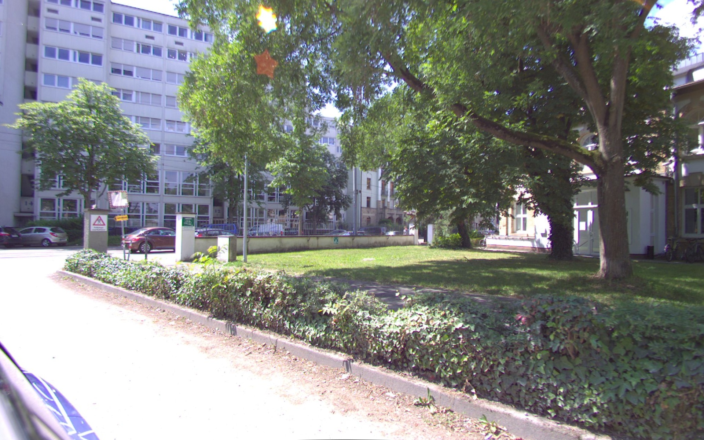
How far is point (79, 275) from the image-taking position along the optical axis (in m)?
9.44

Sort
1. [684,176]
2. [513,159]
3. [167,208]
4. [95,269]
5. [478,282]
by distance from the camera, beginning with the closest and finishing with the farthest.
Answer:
[478,282]
[95,269]
[513,159]
[684,176]
[167,208]

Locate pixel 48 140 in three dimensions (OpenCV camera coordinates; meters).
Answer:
(-20.60, -5.26, 25.31)

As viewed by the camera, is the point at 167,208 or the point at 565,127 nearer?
the point at 565,127

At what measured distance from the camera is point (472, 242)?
75.7ft

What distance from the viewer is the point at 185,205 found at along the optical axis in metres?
43.4

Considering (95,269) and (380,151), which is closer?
(95,269)

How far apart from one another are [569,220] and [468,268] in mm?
3911

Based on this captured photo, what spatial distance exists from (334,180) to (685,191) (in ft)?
119

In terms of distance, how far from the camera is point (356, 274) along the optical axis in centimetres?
949

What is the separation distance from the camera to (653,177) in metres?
11.5

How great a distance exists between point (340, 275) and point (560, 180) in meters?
8.07

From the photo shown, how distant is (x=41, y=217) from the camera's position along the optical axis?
3755 cm

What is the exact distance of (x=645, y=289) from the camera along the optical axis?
6618mm

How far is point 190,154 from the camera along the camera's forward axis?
39508mm

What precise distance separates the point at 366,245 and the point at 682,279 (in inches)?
655

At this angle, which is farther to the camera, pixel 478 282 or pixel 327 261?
pixel 327 261

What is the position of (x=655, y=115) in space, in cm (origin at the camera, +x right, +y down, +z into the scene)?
(1046, -339, 1237)

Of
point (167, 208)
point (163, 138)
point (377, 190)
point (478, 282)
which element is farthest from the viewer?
point (377, 190)

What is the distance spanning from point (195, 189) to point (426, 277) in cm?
4052

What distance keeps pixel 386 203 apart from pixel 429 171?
6053 cm

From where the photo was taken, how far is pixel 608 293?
625 cm

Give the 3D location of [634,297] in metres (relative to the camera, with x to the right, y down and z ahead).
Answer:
(4.77, 1.26, 6.05)
